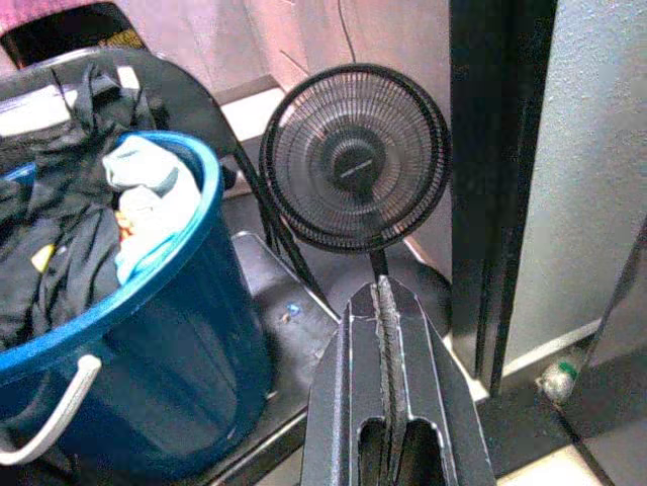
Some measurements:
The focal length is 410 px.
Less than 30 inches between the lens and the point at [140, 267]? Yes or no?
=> Yes.
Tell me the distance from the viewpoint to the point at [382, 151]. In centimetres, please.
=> 66.8 centimetres.
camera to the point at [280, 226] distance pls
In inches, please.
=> 24.6 inches.
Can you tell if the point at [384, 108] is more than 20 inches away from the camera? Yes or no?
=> Yes.
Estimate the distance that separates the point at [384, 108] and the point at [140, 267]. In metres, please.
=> 0.457 metres.
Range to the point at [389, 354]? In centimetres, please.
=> 8.0 centimetres.
